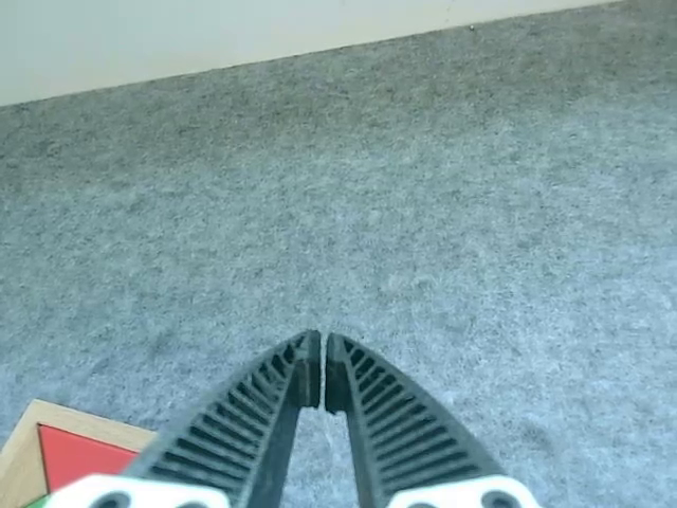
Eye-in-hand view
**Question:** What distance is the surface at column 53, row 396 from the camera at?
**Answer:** 0.234 metres

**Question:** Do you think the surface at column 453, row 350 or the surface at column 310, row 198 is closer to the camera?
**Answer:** The surface at column 453, row 350

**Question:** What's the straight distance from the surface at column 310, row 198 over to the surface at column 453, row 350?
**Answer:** 0.124 metres

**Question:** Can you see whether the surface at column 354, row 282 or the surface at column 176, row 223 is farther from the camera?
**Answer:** The surface at column 176, row 223

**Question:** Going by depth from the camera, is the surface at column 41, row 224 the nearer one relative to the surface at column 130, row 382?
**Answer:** Nope

